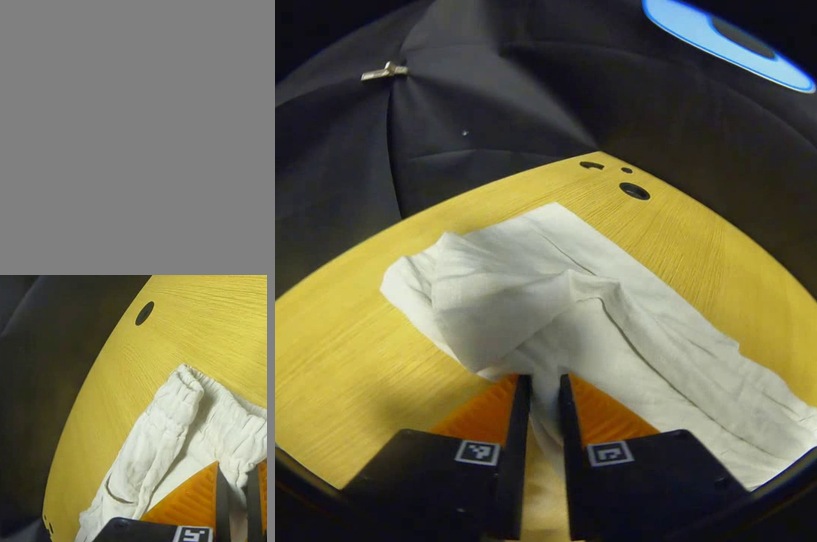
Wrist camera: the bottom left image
**Question:** Estimate how far from the lens the point at [115, 328] is.
1. 55.1 cm
2. 103.6 cm
3. 29.3 cm
**Answer:** 1

**Question:** How far back from the lens is the point at [97, 387]?
1. 46.9 cm
2. 22.3 cm
**Answer:** 1

**Question:** Checking: how far is the point at [222, 538] from my camera right now?
1. 7.6 cm
2. 3.5 cm
**Answer:** 1

**Question:** Please give distance of the point at [150, 348] from the point at [76, 372].
1. 67.6 cm
2. 145.9 cm
3. 31.3 cm
4. 14.5 cm
**Answer:** 3

